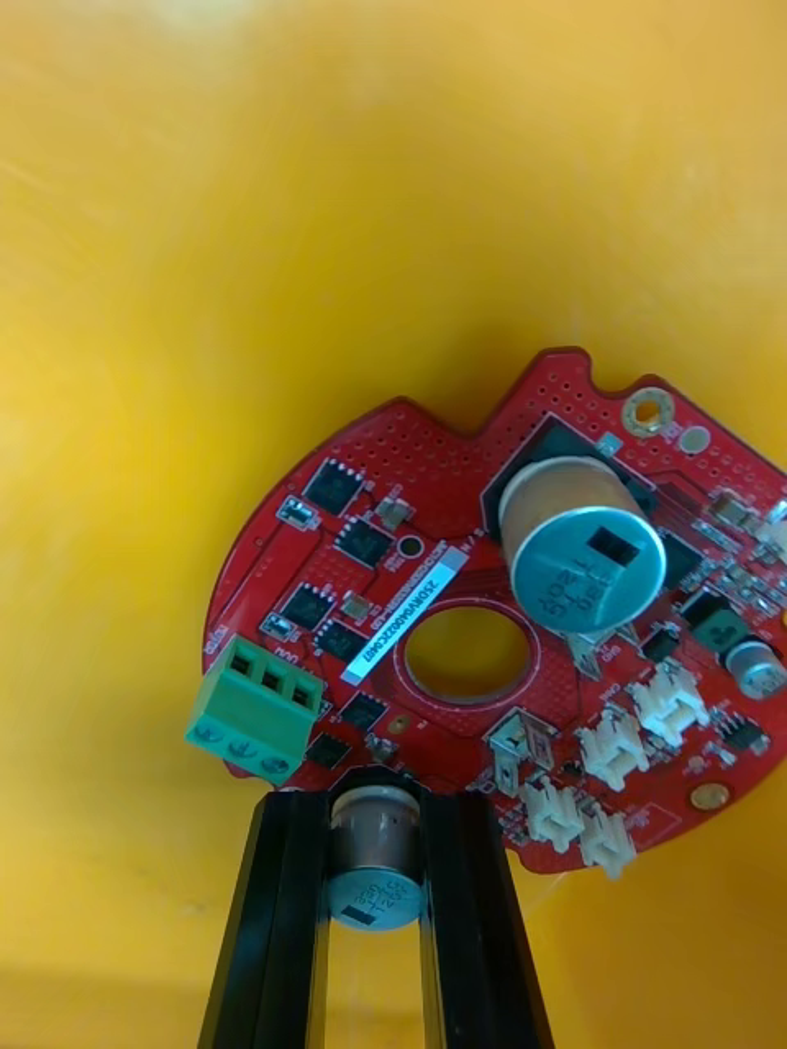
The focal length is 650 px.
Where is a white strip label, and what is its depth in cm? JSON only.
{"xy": [405, 615], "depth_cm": 9.3}
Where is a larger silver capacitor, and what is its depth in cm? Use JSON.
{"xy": [574, 551], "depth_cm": 6.5}
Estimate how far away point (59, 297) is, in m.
0.073
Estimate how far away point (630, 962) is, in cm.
12.0
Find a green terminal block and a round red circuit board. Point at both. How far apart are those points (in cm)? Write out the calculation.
Green terminal block: at (254, 705), depth: about 8.7 cm
Round red circuit board: at (371, 551), depth: about 8.7 cm
Gap across the image: about 2.6 cm
Depth gap = 8.7 - 8.7 = 0.0 cm
Distance = sqrt(gap across the image^2 + depth gap^2) = sqrt(2.6^2 + 0.0^2) = 2.6 cm
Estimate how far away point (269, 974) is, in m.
0.075
